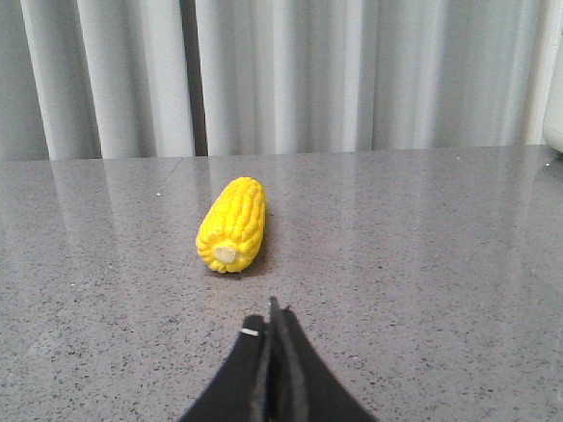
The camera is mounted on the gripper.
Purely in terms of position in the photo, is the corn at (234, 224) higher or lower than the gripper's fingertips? Higher.
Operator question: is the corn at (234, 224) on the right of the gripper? No.
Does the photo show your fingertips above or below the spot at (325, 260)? Below.
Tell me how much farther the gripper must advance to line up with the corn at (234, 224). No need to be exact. 246 mm.
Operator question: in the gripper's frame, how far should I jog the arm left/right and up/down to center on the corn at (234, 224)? Left 27 mm, down 62 mm.
